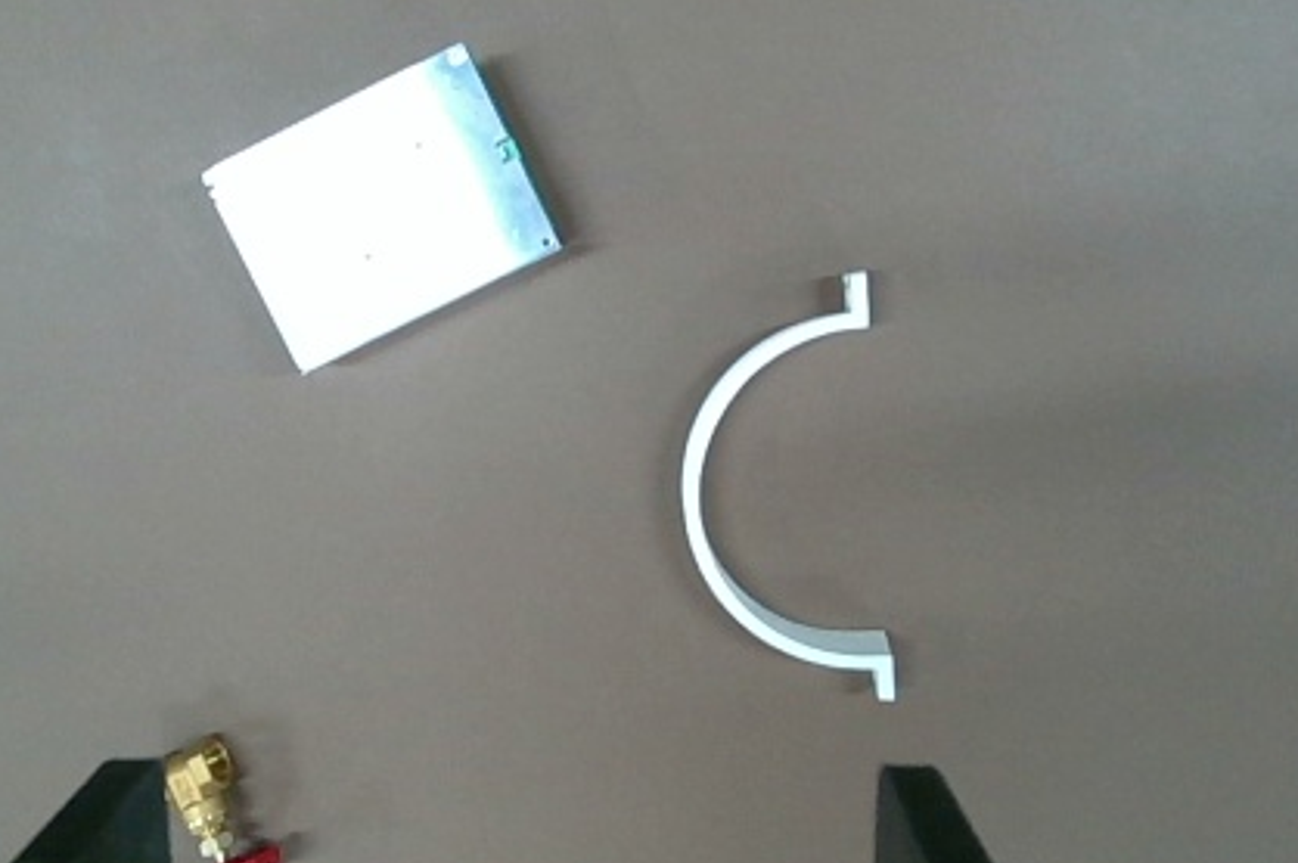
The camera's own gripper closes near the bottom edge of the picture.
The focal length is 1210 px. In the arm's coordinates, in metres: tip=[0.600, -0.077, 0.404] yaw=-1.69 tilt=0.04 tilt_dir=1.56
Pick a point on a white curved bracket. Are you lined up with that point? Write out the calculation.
White curved bracket: pixel (818, 644)
Spot straight below the gripper: (614, 426)
Gap right in the image ≈ 0.094 m
Gap up in the image ≈ -0.102 m
Image right, in the arm's axes = (cos(yaw), sin(yaw)) = (cos(-1.69), sin(-1.69)) = (-0.119, -0.993)
Image up, in the arm's axes = (-sin(yaw), cos(yaw)) = (0.993, -0.119)
Move = gap right · image right + gap up · image up = 0.094 · (-0.119, -0.993) + (-0.102) · (0.993, -0.119) = (-0.112, -0.081) m
New position = tip + move = (0.600, -0.077) + (-0.112, -0.081) = (0.488, -0.158) m
Length of the move = √((-0.112)² + (-0.081)²) = 0.138 m
Lined up (within 0.02 m)? 0.138 ≥ 0.02, so no
